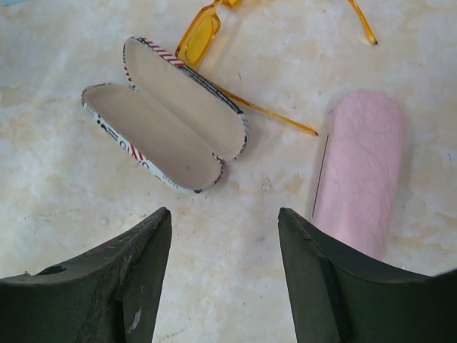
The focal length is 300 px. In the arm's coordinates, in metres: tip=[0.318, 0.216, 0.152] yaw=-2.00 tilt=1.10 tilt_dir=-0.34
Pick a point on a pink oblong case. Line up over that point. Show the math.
Pink oblong case: at (356, 199)
Going straight down, the gripper lands at: (252, 225)
Error right in the image: about 0.087 m
Error up in the image: about 0.019 m
Image right, in the arm's axes = (cos(yaw), sin(yaw)) = (cos(-2.00), sin(-2.00)) = (-0.416, -0.909)
Image up, in the arm's axes = (-sin(yaw), cos(yaw)) = (0.909, -0.416)
Move = error right * image right + error up * image up = 0.087 * (-0.416, -0.909) + 0.019 * (0.909, -0.416) = (-0.019, -0.087) m
Goal = tip + move = (0.318, 0.216) + (-0.019, -0.087) = (0.299, 0.129) m
Length of the move = sqrt((-0.019)^2 + (-0.087)^2) = 0.089 m
Lined up to begin with (within 0.02 m)? 0.089 >= 0.02, so no
